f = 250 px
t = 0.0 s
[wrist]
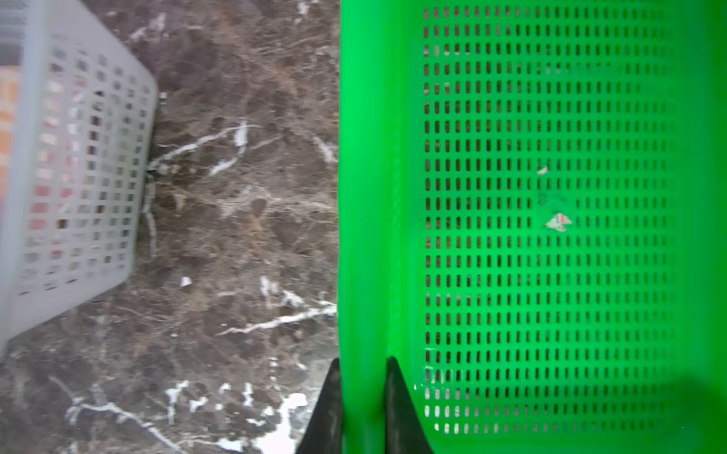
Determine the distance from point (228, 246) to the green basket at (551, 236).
The Euclidean distance from point (228, 246) to the green basket at (551, 236) measures 10.6 in.
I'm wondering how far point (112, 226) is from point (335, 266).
The straight-line distance between point (335, 266) and point (112, 226) is 7.7 in.
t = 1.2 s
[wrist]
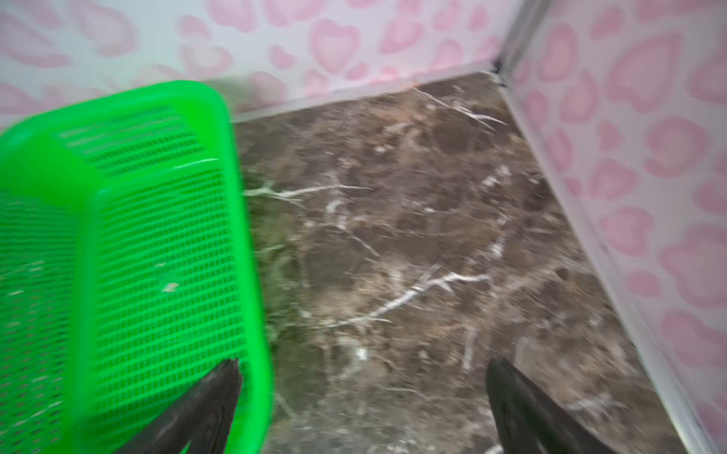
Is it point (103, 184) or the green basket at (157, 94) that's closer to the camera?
In the comparison between point (103, 184) and the green basket at (157, 94), the closer to the camera is the green basket at (157, 94).
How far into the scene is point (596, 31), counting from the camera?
The distance between the lens and point (596, 31) is 12.6 in.
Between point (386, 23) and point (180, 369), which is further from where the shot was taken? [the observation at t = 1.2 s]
Checking point (180, 369) against point (386, 23), the farther from the camera turns out to be point (386, 23).
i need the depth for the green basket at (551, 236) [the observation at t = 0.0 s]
From where the picture was taken, the green basket at (551, 236) is about 7.3 in away.
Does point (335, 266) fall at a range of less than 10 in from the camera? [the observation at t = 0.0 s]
Yes
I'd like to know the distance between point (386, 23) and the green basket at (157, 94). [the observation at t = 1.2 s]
As the crow flies, point (386, 23) to the green basket at (157, 94) is 12.0 in.
